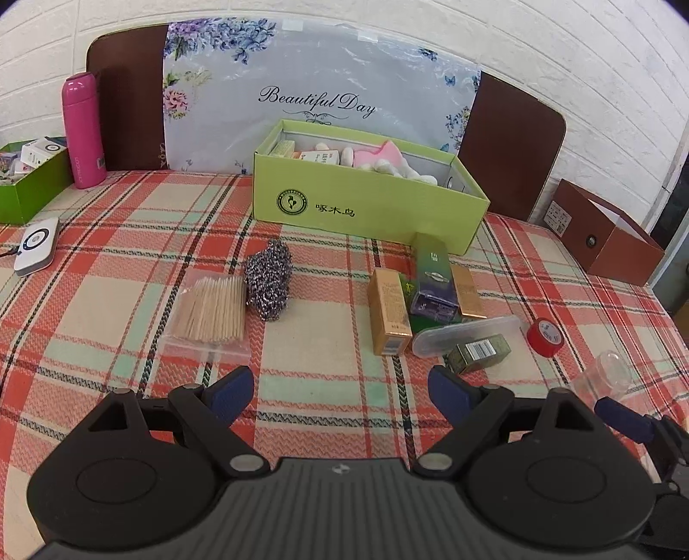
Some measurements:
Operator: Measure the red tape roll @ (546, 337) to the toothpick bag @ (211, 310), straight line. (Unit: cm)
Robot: About 34.5 centimeters
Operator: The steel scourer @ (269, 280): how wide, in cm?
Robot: About 4.0 centimeters
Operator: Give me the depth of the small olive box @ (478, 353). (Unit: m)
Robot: About 0.261 meters
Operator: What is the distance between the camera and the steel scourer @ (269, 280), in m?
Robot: About 0.260 meters
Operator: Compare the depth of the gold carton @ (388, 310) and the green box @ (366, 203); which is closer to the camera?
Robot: The gold carton
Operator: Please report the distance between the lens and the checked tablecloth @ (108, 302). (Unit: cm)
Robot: About 24.5 centimeters
